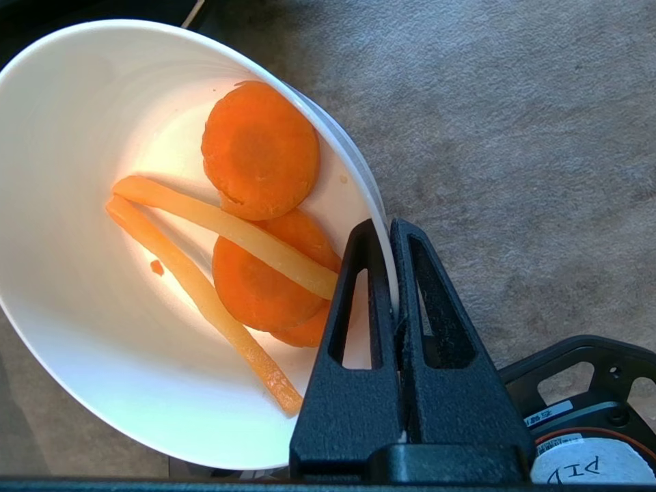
dist the surface at [655, 36] to the surface at [563, 262]: 0.368 m.
nearer to lens (the surface at [536, 154] / the surface at [259, 283]): The surface at [259, 283].
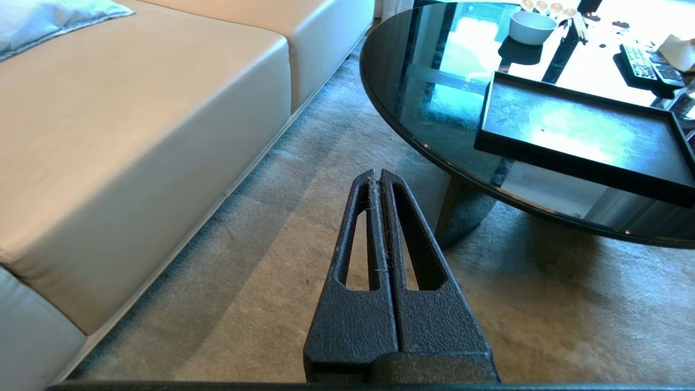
dist the surface at [517, 151] to the surface at [25, 374]: 0.868 m.
nearer to lens (the surface at [25, 374] / the surface at [564, 238]): The surface at [25, 374].
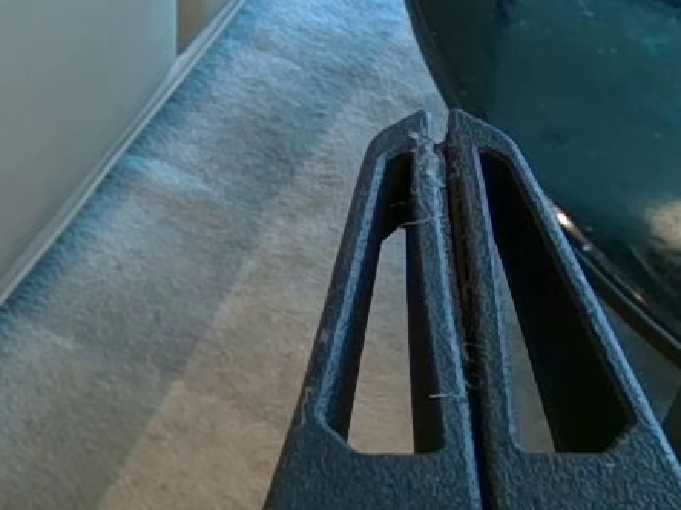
dist the surface at [361, 91] to the surface at [144, 492]: 0.561 m.
nearer to lens (the surface at [588, 209] / the surface at [144, 492]): The surface at [588, 209].
